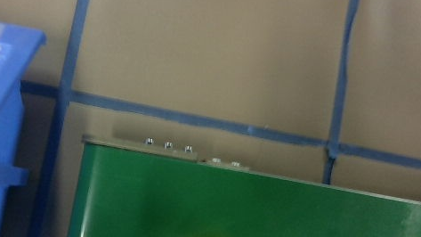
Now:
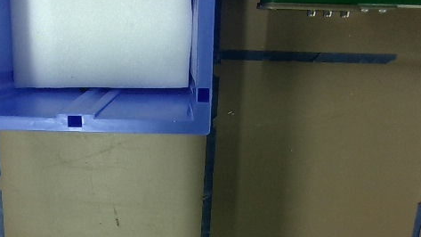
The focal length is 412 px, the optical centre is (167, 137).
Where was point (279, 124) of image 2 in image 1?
out of view
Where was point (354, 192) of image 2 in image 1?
out of view
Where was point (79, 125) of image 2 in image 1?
out of view
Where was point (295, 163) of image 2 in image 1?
out of view
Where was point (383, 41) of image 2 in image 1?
out of view
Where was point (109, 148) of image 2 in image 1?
out of view
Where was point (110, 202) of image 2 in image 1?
out of view
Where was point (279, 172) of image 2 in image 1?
out of view
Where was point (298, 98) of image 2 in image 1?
out of view
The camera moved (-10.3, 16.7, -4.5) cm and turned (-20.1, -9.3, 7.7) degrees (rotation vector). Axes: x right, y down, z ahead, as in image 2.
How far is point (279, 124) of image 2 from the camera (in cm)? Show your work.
Same point in image 1: out of view, so can't triangulate
Estimated depth: about 44.2 cm
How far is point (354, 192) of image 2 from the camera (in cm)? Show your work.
Same point in image 1: out of view, so can't triangulate
Estimated depth: about 45.8 cm
